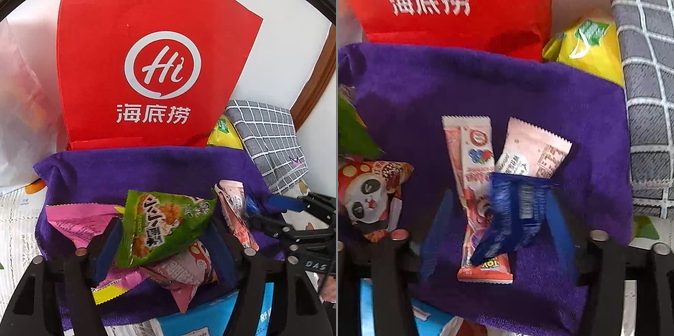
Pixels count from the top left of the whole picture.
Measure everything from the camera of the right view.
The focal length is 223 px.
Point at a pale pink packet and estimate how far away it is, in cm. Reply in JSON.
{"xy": [531, 153], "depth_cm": 16.7}
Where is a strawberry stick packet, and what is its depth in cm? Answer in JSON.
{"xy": [473, 179], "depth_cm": 14.8}
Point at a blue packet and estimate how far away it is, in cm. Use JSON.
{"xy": [513, 215], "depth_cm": 12.1}
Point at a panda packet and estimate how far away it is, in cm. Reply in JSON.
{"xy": [368, 189], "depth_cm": 13.7}
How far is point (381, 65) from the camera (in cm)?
24.6
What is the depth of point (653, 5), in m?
0.168
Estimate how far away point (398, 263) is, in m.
0.058
